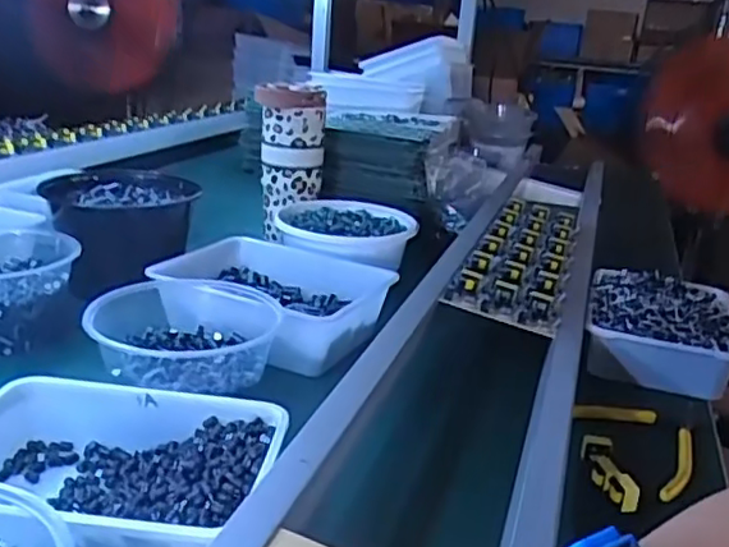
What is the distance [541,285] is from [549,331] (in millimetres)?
81

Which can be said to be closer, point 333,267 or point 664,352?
point 664,352

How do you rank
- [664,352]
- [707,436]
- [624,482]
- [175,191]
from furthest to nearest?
[175,191]
[664,352]
[707,436]
[624,482]

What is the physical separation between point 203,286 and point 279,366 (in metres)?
0.099

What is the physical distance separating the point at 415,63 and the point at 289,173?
1.723 ft

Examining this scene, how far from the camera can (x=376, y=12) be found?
2.409m

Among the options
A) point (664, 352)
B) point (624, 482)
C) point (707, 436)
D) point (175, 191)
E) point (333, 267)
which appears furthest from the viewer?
point (175, 191)

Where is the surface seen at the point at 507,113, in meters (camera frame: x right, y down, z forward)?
(0.295, -0.331, 1.524)

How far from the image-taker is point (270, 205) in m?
0.992

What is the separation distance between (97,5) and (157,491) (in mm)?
1806

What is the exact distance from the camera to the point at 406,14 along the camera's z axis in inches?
97.46

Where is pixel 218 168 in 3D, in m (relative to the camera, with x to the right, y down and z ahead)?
(-0.282, -0.203, 1.422)

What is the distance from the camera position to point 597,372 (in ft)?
2.281

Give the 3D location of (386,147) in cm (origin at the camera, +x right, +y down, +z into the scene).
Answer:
(3.1, -17.5, 102.7)

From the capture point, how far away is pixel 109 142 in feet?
4.151

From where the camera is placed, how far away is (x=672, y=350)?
66.1cm

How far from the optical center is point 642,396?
687 millimetres

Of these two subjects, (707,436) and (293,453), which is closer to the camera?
(293,453)

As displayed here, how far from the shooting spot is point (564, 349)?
25.07 inches

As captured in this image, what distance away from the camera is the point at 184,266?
720mm

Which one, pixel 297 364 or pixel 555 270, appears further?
pixel 555 270

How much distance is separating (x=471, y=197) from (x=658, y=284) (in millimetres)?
403

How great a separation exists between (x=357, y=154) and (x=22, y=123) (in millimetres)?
629
